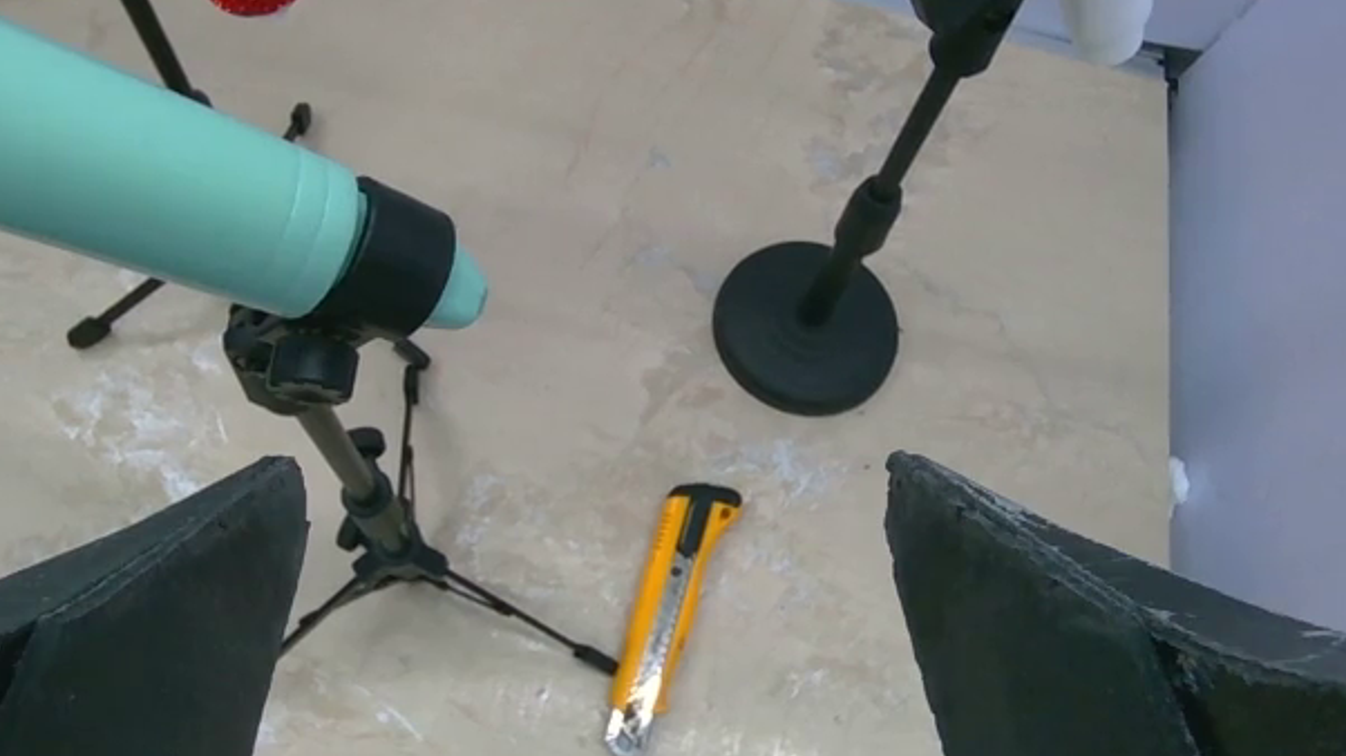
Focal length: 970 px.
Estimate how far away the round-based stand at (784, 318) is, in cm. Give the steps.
Actual span ≈ 10.6 cm
Opposite edges: (723, 286), (885, 372)
Span in the image = √((885 − 723)² + (372 − 286)²) = 183 px
Depth = focal length × actual span ÷ span in the image = 970 × 10.6 ÷ 183 = 56.2 cm
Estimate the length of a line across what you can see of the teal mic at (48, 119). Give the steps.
Actual span ≈ 3.0 cm
Opposite edges: (3, 228), (76, 53)
Span in the image = √((76 − 3)² + (228 − 53)²) = 190 px
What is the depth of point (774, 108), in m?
0.657
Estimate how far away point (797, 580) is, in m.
0.518
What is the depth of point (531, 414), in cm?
54.9
